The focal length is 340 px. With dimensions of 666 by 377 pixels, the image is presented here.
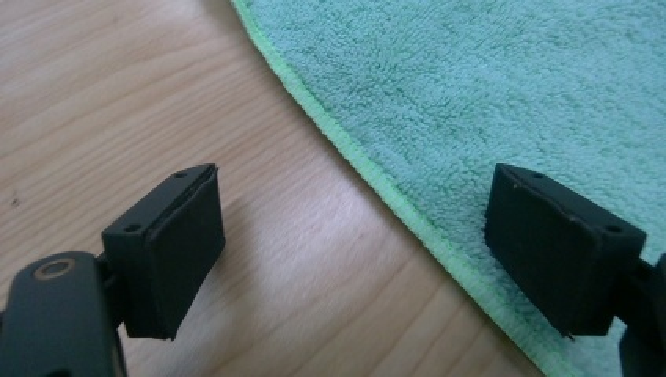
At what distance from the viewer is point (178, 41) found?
5.27 inches

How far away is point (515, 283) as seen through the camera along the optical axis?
8.7 cm

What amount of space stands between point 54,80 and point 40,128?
0.068 ft

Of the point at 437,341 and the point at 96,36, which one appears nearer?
the point at 437,341

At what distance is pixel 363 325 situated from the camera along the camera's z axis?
9.4 cm

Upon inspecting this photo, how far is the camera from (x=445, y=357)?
91 mm

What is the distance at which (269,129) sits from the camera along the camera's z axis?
11.8cm

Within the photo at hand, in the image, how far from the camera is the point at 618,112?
0.106 metres

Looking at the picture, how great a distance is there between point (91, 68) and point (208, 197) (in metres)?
0.091

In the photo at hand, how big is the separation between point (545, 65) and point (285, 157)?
94 mm

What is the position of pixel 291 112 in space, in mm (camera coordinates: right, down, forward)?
(-14, -26, 119)

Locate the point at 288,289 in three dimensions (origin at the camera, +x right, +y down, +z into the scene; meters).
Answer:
(-0.012, 0.029, 0.098)

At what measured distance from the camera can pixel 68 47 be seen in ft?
0.438

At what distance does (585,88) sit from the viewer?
11.0cm

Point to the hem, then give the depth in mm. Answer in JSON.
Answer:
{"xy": [369, 178], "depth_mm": 102}

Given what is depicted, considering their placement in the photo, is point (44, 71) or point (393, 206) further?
point (44, 71)

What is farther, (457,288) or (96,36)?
(96,36)
